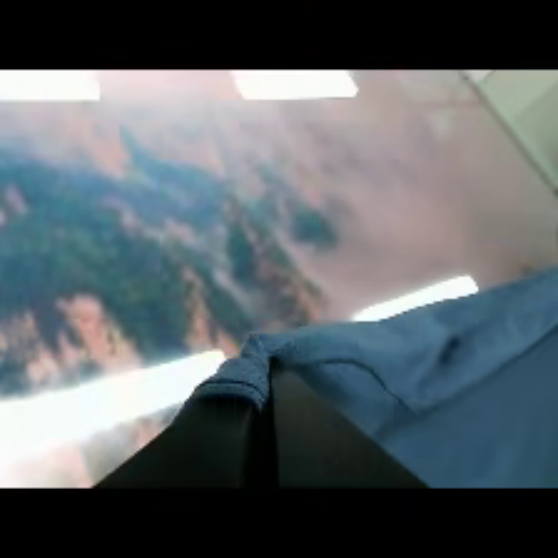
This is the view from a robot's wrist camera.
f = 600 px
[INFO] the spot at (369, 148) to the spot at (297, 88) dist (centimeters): 14.1
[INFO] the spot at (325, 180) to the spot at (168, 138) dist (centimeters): 23.0
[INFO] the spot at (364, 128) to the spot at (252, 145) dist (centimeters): 23.5
